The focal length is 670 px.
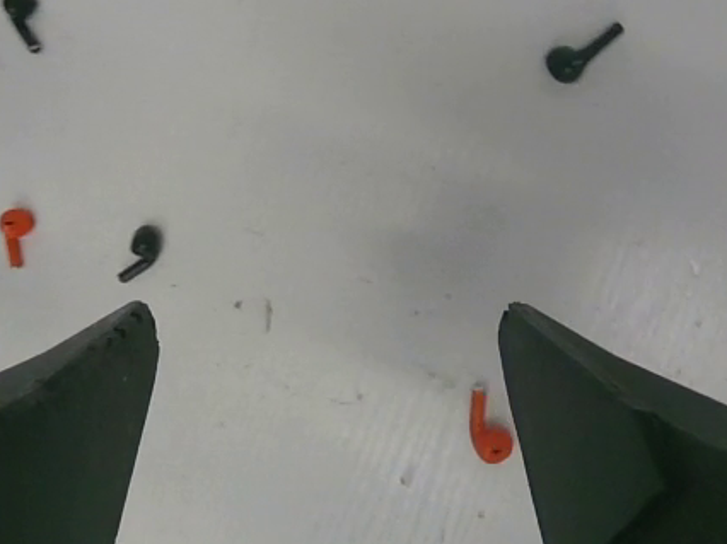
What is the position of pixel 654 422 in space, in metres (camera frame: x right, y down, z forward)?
(0.036, 0.018, 0.084)

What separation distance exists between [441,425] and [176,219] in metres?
0.160

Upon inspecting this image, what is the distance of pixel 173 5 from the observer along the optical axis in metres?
0.313

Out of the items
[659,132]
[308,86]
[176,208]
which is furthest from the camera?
[176,208]

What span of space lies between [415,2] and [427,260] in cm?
11.3

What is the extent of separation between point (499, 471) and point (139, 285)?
194 mm

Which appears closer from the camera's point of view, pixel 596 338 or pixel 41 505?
pixel 41 505

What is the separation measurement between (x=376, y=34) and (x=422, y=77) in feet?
0.094

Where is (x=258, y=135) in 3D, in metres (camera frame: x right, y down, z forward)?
(-0.050, -0.065, 0.309)

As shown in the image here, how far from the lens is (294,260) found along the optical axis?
0.312 metres

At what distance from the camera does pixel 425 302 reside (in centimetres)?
29.9

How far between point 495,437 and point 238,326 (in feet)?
0.425

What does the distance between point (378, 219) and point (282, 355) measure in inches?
3.15

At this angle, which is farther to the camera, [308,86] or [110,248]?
[110,248]

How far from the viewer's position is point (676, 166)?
269 millimetres

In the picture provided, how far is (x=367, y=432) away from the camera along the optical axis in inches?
12.27

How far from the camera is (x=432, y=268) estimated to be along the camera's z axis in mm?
296

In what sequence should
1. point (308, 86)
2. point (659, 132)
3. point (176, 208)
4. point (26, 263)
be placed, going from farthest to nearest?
point (26, 263) → point (176, 208) → point (308, 86) → point (659, 132)

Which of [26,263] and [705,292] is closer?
[705,292]

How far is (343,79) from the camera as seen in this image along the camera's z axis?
29.7 centimetres

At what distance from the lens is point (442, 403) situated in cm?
30.2

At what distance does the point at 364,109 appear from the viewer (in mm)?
296

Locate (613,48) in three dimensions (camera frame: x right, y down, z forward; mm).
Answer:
(102, -91, 269)
